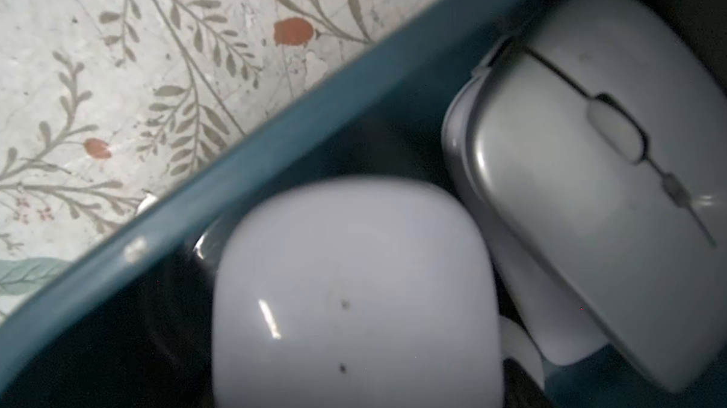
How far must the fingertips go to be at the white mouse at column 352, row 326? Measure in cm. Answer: 3.6cm
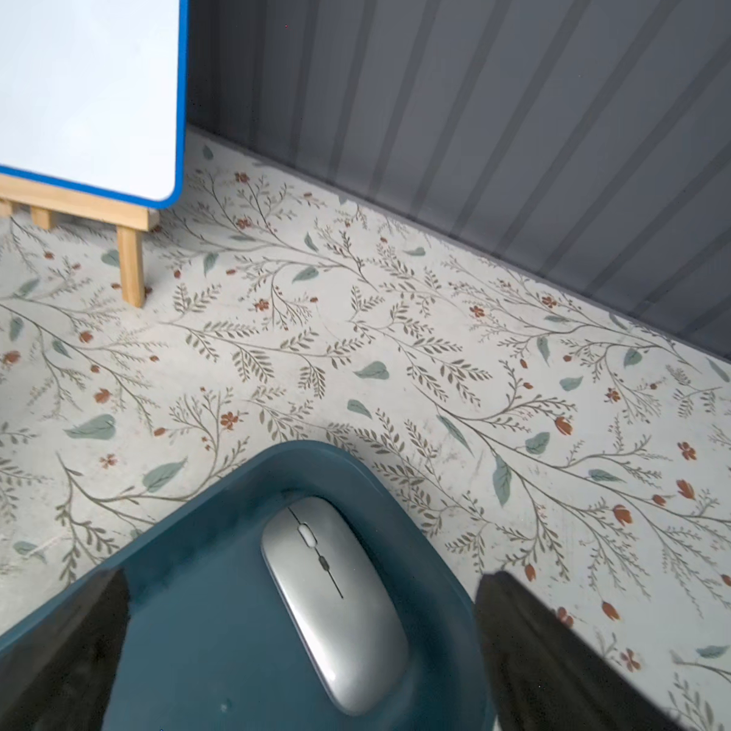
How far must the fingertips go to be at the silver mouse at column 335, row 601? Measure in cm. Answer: 16.4cm
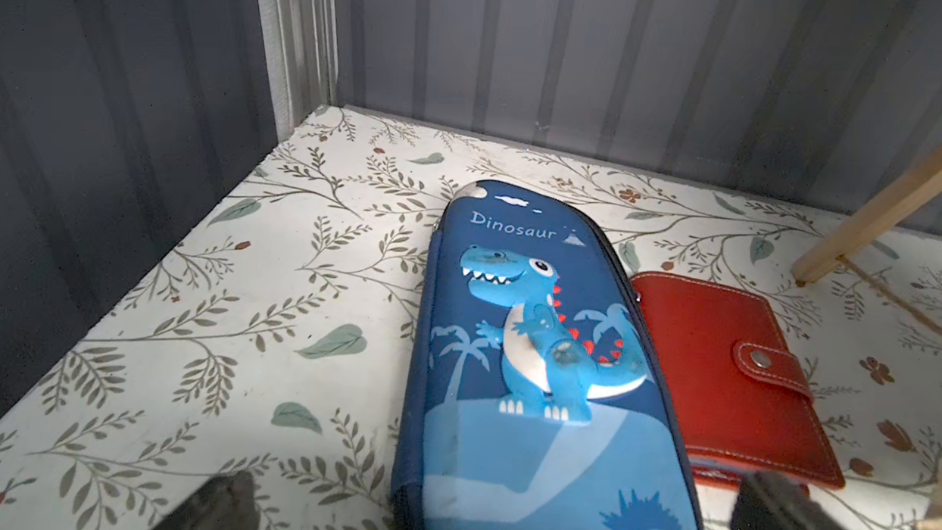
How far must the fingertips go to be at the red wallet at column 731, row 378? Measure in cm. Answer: 18.6cm
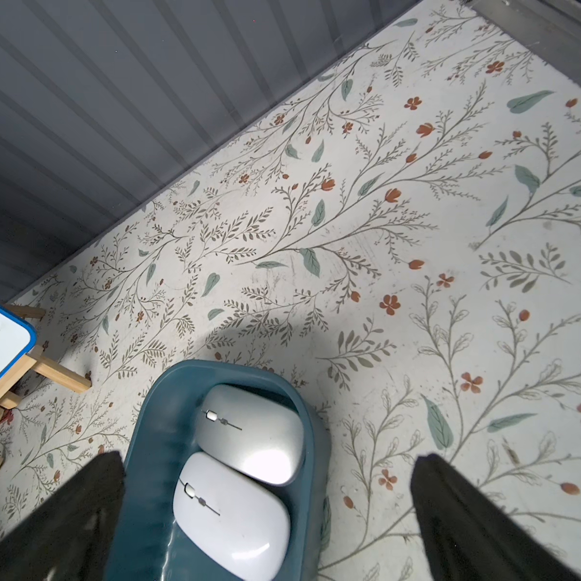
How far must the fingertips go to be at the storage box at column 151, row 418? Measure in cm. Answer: 23.1cm
